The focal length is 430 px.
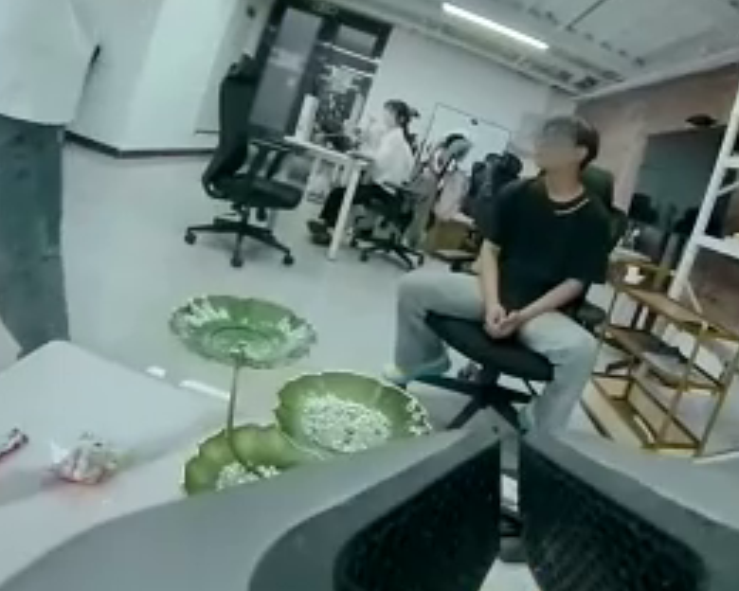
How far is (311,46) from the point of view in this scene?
503.6 cm

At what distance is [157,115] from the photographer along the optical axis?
4.327 m

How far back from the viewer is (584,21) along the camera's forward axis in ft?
11.089

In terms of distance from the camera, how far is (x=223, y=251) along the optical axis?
269.4cm

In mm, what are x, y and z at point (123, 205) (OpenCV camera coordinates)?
(-1683, -541, 2872)

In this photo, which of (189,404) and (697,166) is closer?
(189,404)

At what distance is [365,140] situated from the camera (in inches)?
122.09

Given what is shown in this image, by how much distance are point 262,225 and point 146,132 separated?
2241mm

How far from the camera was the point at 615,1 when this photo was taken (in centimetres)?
273.0

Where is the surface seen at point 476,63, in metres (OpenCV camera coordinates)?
(1.151, -2.756, 4.518)

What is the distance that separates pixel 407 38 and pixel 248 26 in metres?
2.212

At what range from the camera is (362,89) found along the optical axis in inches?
191.25

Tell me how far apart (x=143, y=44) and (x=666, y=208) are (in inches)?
186.32

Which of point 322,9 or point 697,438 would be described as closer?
point 697,438

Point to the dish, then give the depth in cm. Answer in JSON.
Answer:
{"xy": [291, 404], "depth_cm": 57.0}

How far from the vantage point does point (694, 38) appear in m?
2.610

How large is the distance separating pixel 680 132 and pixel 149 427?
3.087m

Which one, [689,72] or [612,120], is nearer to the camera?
[689,72]
